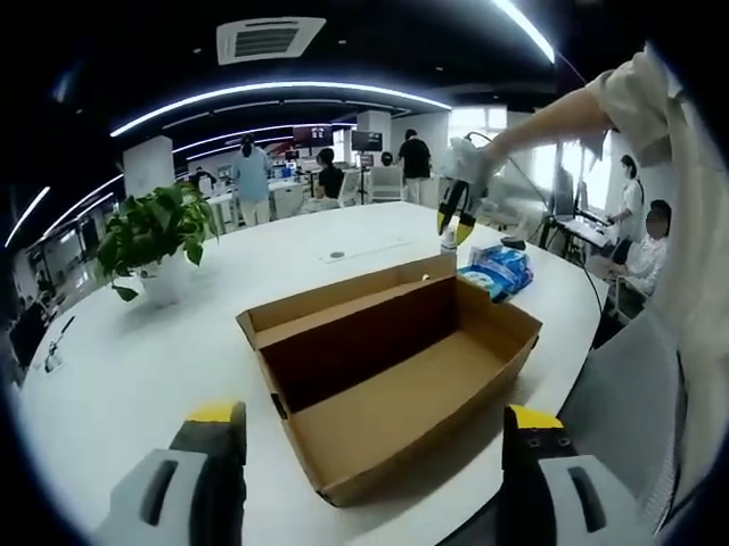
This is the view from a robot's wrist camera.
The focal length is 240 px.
<question>Which object has the greater depth, the point at (475, 255) or the box near (387, 364)?</question>
<answer>point at (475, 255)</answer>
<question>What's the distance from my viewpoint to the point at (386, 263) in centimeters?</question>
<answer>59.1</answer>
<question>Guess how far the point at (345, 323) is from the lens. I need it in centimeters.</question>
<answer>26.9</answer>
<question>What distance is there between the point at (289, 110) and the box near (387, 364) in centimeters?</question>
<answer>621.1</answer>
<question>the point at (267, 211) or the point at (178, 279) nearer to camera</question>
<answer>point at (178, 279)</answer>
<question>How far is the point at (347, 176) from me, looking through this camera in centimeters?</question>
<answer>227.3</answer>
<question>Quick one: depth of the point at (289, 110) in centimeters?</question>
<answer>411.3</answer>
